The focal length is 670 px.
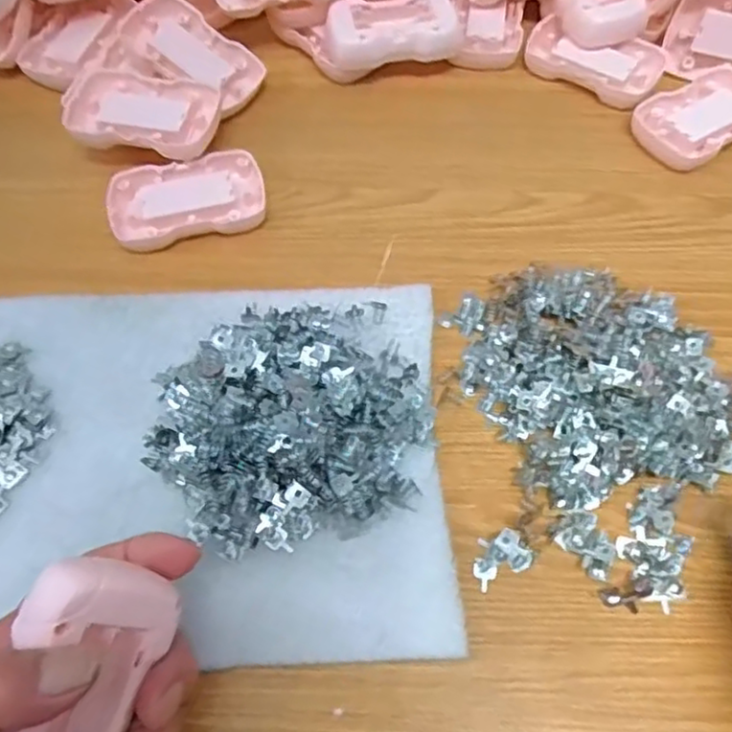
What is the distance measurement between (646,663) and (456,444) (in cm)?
12.2

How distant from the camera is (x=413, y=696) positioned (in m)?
0.275

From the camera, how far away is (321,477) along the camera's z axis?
0.972 feet

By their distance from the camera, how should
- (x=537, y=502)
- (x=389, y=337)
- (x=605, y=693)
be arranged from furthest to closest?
1. (x=389, y=337)
2. (x=537, y=502)
3. (x=605, y=693)

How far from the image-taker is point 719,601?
29.3 cm

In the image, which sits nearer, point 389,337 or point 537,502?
point 537,502

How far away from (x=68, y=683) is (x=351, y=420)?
148 mm

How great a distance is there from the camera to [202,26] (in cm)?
44.9

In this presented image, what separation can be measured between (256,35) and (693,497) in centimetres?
41.9

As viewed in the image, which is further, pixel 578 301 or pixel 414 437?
pixel 578 301

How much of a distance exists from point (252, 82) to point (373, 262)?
0.170 meters

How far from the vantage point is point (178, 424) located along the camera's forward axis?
0.315 metres

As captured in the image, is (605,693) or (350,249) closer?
(605,693)

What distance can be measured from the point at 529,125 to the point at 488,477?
245 mm

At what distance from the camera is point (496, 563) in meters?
0.302

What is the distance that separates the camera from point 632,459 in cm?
31.5

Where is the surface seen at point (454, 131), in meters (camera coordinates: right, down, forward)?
(0.057, -0.152, 0.433)

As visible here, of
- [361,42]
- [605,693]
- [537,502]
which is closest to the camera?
[605,693]

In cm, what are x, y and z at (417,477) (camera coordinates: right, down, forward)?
(2.4, 5.1, 30.9)

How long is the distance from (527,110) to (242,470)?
307mm

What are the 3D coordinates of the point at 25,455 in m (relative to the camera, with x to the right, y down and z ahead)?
(-0.164, 0.043, 0.323)

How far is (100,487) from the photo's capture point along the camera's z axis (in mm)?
312

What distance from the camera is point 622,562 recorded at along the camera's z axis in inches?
11.86
